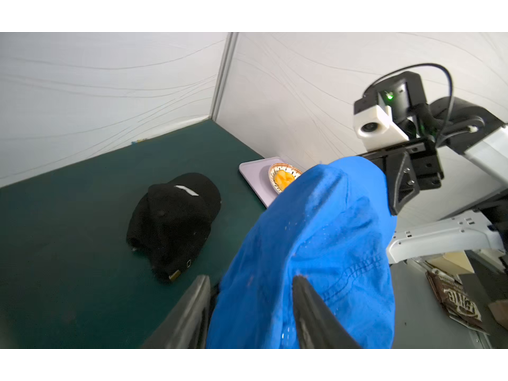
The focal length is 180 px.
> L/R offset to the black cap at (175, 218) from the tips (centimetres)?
left: 15.8 cm
